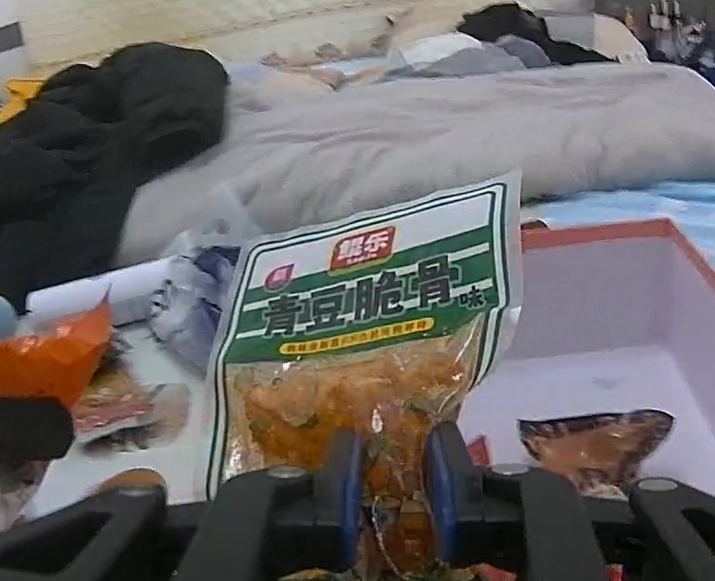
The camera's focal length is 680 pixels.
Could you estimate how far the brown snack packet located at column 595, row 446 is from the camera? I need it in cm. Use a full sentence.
The camera is separated from the brown snack packet located at column 595, row 446 by 38.1 cm.
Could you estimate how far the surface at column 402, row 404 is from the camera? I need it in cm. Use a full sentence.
The camera is separated from the surface at column 402, row 404 by 15.2 cm.
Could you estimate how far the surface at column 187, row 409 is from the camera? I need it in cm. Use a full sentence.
The camera is separated from the surface at column 187, row 409 by 57.3 cm.
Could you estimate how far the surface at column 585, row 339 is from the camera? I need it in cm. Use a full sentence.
The camera is separated from the surface at column 585, row 339 by 54.3 cm.
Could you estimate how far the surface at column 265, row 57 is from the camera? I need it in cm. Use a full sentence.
The camera is separated from the surface at column 265, row 57 by 191.9 cm.
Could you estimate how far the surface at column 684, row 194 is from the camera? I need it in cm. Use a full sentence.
The camera is separated from the surface at column 684, row 194 by 77.3 cm.
